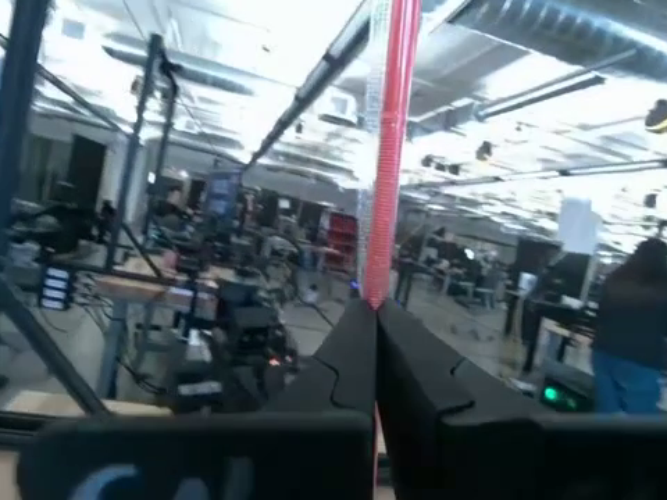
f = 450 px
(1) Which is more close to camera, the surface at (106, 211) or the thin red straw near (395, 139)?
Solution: The thin red straw near (395, 139).
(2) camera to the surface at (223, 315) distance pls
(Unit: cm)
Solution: 60cm.
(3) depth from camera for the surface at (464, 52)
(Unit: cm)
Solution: 327cm.
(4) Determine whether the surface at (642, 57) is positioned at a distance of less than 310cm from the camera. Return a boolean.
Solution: True
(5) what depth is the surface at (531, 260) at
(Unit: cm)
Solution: 388cm.
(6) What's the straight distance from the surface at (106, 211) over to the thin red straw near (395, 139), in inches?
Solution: 97in.
